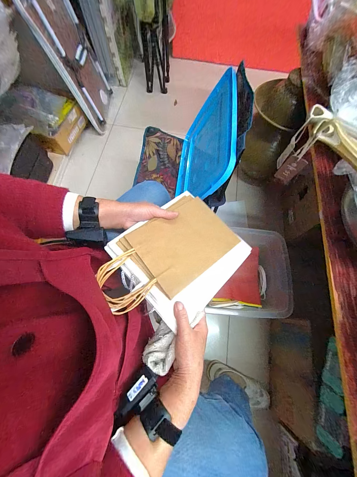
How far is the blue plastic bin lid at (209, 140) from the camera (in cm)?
63.2
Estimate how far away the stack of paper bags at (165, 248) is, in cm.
37.8
